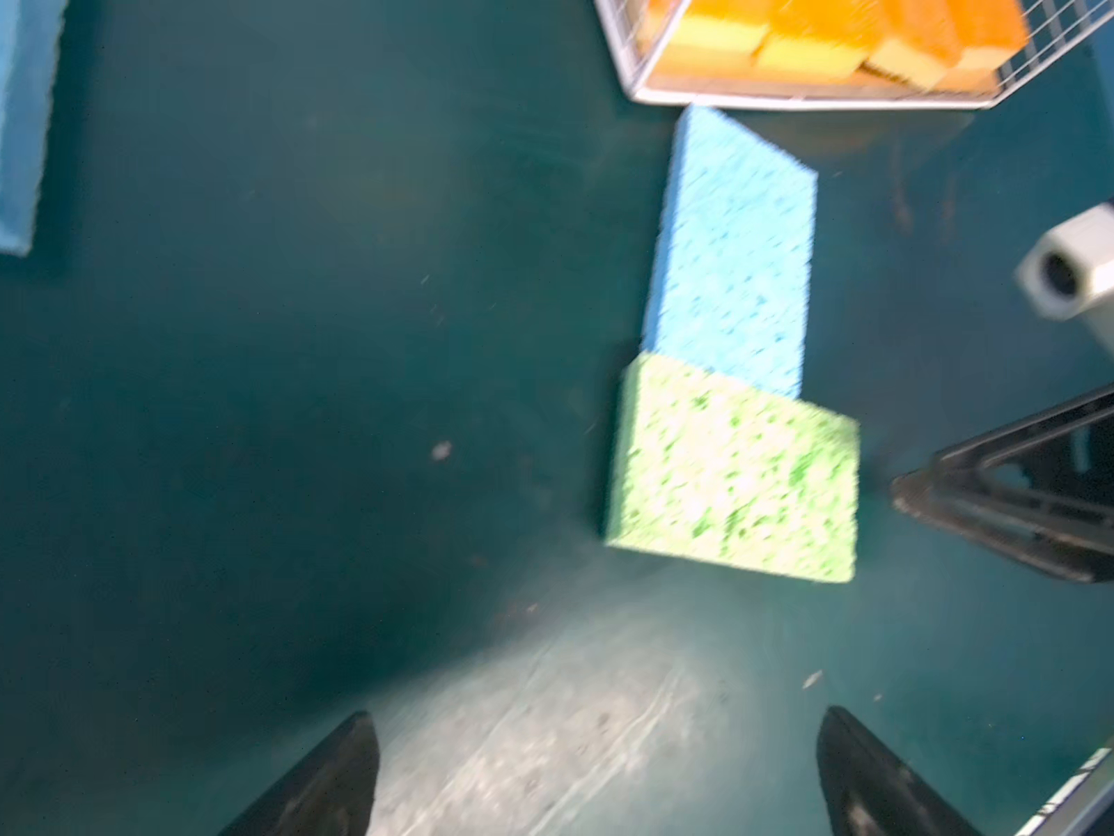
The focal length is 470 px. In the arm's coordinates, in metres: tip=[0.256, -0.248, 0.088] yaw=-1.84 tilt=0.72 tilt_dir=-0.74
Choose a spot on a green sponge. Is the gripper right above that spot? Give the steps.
Green sponge: pixel (733, 480)
Where the gripper would land: (510, 649)
Offset right in the picture ≈ 0.087 m
Offset up in the picture ≈ 0.057 m
Picture right, in the arm's axes = (cos(yaw), sin(yaw)) = (cos(-1.84), sin(-1.84)) = (-0.266, -0.964)
Picture up, in the arm's axes = (-sin(yaw), cos(yaw)) = (0.964, -0.266)
Move = offset right × picture right + offset up × picture up = 0.087 × (-0.266, -0.964) + 0.057 × (0.964, -0.266) = (0.032, -0.099) m
Goal = tip + move = (0.256, -0.248) + (0.032, -0.099) = (0.288, -0.347) m
Distance to move = √(0.032² + (-0.099)²) = 0.104 m
Lined up (within 0.02 m)? 0.104 ≥ 0.02, so no
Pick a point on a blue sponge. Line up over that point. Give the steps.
Blue sponge: pixel (728, 297)
Where the gripper would land: (510, 649)
Offset right in the picture ≈ 0.089 m
Offset up in the picture ≈ 0.132 m
Picture right, in the arm's axes = (cos(yaw), sin(yaw)) = (cos(-1.84), sin(-1.84)) = (-0.266, -0.964)
Picture up, in the arm's axes = (-sin(yaw), cos(yaw)) = (0.964, -0.266)
Move = offset right × picture right + offset up × picture up = 0.089 × (-0.266, -0.964) + 0.132 × (0.964, -0.266) = (0.104, -0.121) m
Goal = tip + move = (0.256, -0.248) + (0.104, -0.121) = (0.360, -0.369) m
Distance to move = √(0.104² + (-0.121)²) = 0.160 m
Lined up already (within 0.02 m)? 0.160 ≥ 0.02, so no
